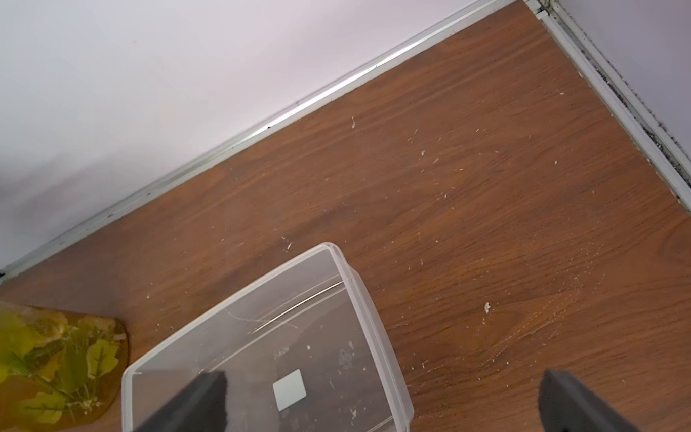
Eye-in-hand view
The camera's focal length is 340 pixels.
I'd like to know which is nearer the camera: the spot at pixel <39, 233> or the spot at pixel <476, 224>. Answer in JSON.
Answer:
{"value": "spot at pixel <476, 224>"}
How much distance separates the camera from the spot at pixel <43, 57> in centimetres? No need to be exact. Answer in JSON.
Answer:
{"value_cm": 40}
Based on this photo, what's the distance between the spot at pixel <619, 25> and the spot at pixel <39, 233> in centimetres? No need to be exact. Answer in JSON.
Answer:
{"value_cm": 95}
Give the depth of the spot at pixel <187, 142> relative to the camera. Give it in centimetres. No need to be exact. Answer in JSON.
Answer:
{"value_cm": 57}
Depth reading at the spot at pixel <283, 128> in centimetres? No need to be exact. Answer in JSON.
Answer:
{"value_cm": 58}
